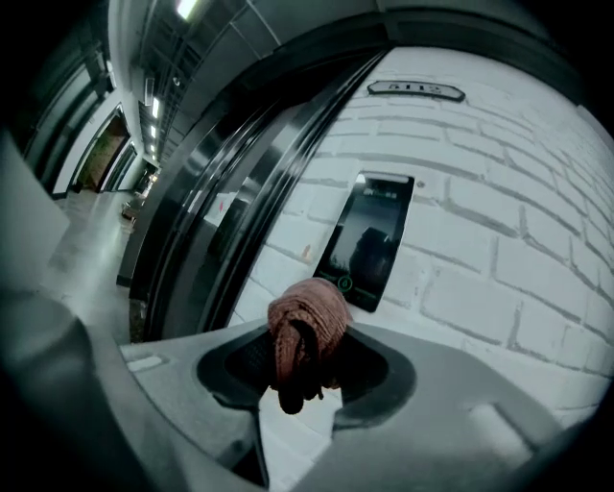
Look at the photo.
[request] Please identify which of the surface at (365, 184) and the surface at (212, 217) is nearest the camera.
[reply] surface at (365, 184)
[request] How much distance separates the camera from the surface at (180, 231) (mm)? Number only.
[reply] 794
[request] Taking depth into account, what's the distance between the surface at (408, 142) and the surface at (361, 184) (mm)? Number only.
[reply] 140
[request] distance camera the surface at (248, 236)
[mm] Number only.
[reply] 225
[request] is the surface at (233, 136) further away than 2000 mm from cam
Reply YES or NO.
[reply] NO
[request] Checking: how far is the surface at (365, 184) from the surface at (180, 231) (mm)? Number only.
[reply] 1125
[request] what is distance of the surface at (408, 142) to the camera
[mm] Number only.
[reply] 185
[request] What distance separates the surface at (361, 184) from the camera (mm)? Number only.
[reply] 170
